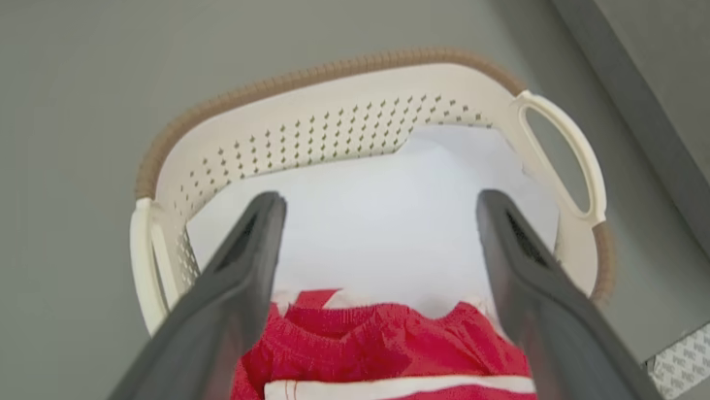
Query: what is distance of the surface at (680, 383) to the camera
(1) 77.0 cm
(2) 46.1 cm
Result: 2
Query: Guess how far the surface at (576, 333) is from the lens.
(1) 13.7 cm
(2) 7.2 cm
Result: 2
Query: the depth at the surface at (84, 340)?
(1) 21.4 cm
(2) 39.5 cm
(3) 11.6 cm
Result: 2
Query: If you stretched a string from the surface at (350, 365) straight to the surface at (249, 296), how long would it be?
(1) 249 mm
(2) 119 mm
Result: 1
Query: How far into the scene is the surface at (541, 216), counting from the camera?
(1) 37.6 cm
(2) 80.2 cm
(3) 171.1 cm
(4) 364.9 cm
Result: 1
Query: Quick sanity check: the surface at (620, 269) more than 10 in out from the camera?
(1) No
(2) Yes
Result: 2
